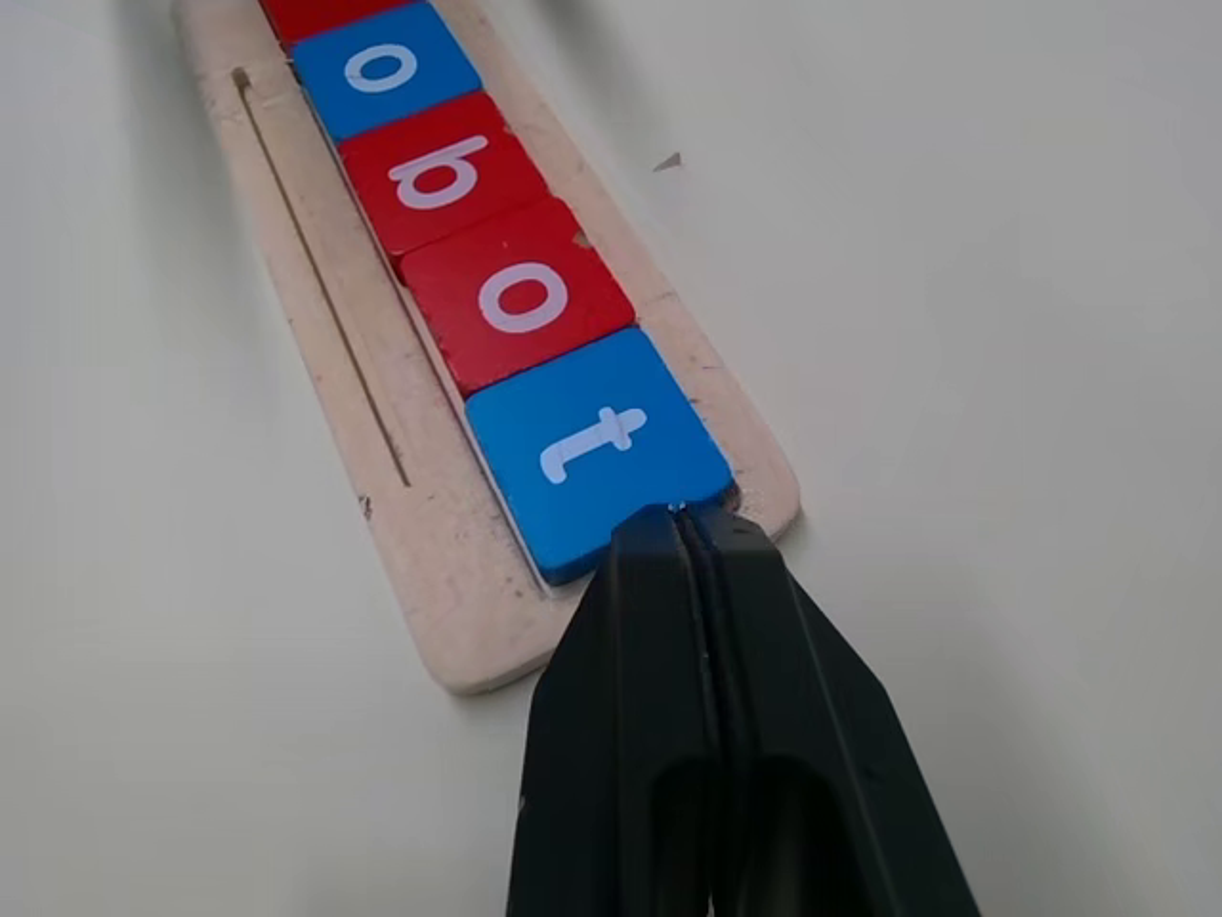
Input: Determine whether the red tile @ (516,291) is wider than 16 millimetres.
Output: yes
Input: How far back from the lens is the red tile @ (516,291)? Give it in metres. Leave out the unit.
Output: 0.126
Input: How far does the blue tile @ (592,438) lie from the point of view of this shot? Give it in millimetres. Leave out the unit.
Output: 113
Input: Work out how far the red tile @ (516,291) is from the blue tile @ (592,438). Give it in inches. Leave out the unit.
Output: 1.2
